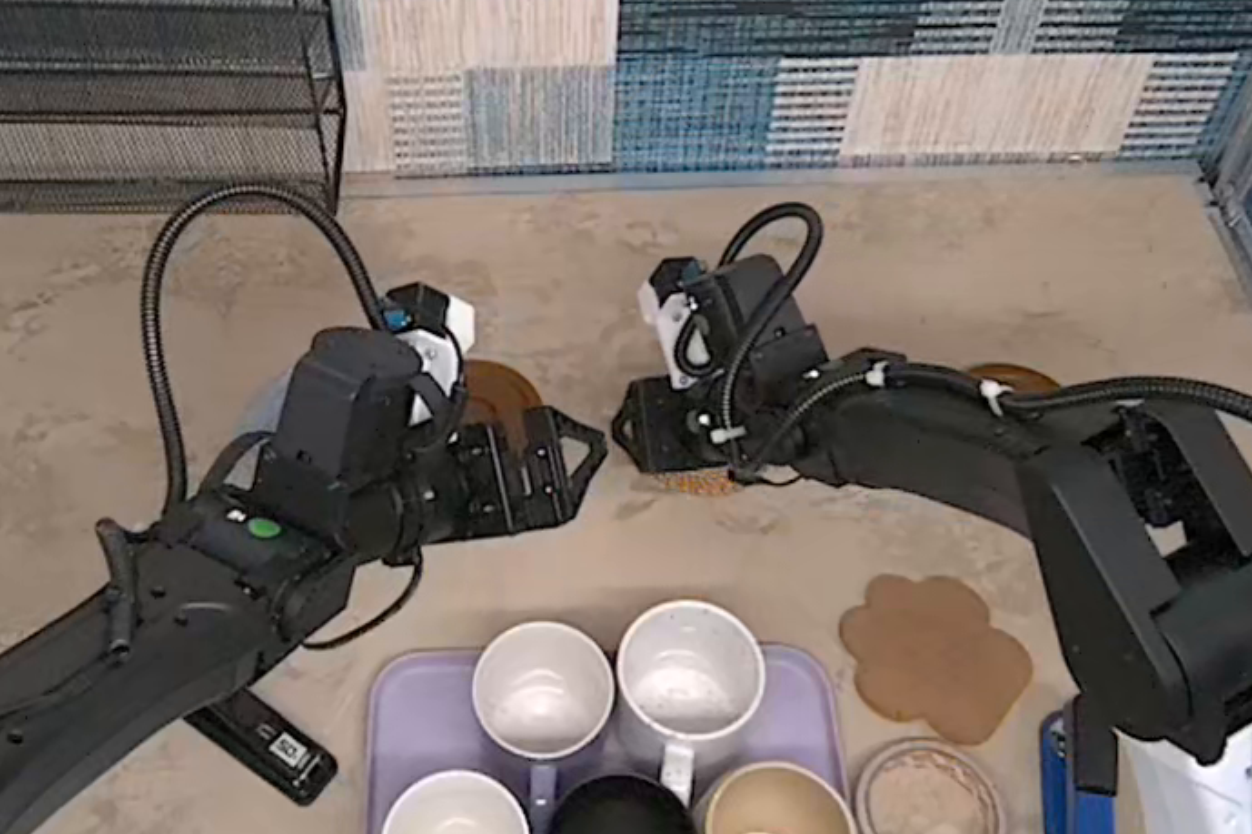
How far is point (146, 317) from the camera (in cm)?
71.9
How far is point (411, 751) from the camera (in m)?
0.90
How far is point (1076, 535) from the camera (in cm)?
56.9
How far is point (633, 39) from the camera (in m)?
1.16
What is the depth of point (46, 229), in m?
1.22
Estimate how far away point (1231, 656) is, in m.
0.57
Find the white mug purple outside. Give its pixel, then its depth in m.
(544, 693), 0.900 m
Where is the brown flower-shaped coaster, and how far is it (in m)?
(927, 651), 0.934 m
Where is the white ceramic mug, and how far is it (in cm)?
(693, 676), 91.1 cm
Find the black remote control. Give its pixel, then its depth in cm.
(284, 758), 86.3 cm
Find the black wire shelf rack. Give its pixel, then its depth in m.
(59, 4), 1.113 m
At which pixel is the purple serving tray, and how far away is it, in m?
(422, 711), 0.913 m
